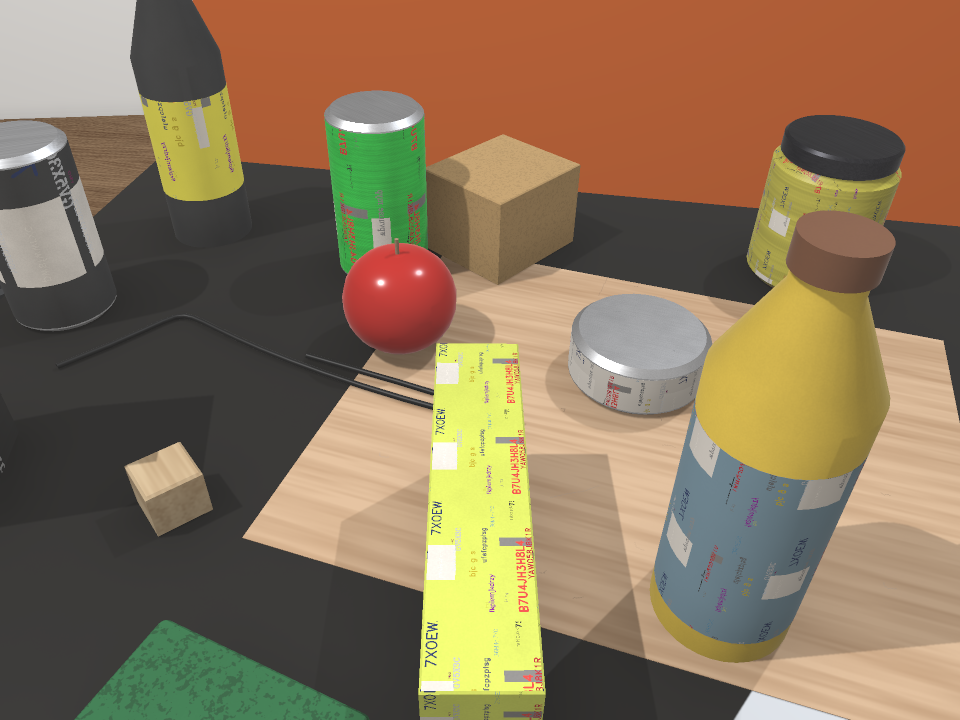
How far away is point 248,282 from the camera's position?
583 mm

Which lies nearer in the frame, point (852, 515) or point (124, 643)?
point (124, 643)

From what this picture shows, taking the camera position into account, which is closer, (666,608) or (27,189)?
(666,608)

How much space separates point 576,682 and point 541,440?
5.82 inches

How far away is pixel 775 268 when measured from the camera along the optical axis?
0.57 meters

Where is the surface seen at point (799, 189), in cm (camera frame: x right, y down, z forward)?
(21.3, -11.4, 53.3)

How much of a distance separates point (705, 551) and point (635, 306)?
8.48 inches

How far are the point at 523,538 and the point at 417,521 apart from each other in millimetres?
128

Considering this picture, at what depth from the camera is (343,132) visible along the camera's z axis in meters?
0.51

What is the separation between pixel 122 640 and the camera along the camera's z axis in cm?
35.8

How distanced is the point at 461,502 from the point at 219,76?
39.9cm

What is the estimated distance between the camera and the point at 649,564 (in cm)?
39.4

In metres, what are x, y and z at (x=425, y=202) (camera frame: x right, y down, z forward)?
(-0.039, -0.112, 0.567)

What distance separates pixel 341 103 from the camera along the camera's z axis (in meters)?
0.53

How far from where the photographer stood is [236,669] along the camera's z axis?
0.31 meters

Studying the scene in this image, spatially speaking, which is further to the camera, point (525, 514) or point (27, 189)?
point (27, 189)

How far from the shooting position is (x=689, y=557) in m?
0.33

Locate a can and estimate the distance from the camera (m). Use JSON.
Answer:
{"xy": [377, 171], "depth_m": 0.522}
